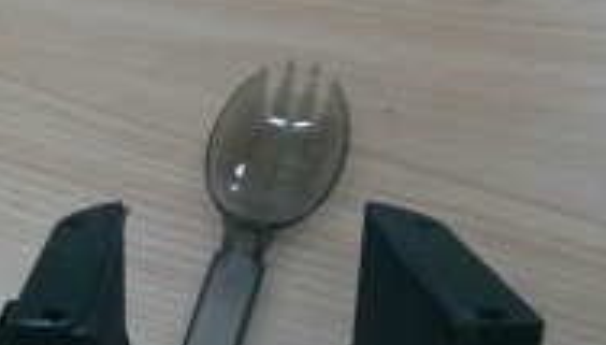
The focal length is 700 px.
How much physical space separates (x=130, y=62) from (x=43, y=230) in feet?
0.173

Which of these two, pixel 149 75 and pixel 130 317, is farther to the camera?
pixel 149 75

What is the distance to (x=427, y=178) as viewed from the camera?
16.3 cm

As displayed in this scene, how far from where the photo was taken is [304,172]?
0.158m

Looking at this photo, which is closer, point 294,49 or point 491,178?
point 491,178

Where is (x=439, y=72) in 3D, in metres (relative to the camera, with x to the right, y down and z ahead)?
(0.033, -0.024, 0.182)

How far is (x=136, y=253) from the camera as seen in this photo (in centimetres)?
14.7

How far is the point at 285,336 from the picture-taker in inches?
5.46

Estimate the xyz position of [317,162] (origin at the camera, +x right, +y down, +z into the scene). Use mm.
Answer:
(3, -2, 160)

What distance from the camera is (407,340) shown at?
8.9cm

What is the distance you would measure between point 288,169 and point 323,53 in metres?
0.040

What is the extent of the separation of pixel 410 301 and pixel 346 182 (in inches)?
2.93

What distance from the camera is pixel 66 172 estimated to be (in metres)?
0.158

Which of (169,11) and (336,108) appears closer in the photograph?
(336,108)

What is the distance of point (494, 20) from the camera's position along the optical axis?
7.59 inches

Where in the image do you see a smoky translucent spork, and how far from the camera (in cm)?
[262, 207], 15.2 cm

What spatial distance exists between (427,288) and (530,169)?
0.090m

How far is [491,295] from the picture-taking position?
0.082m
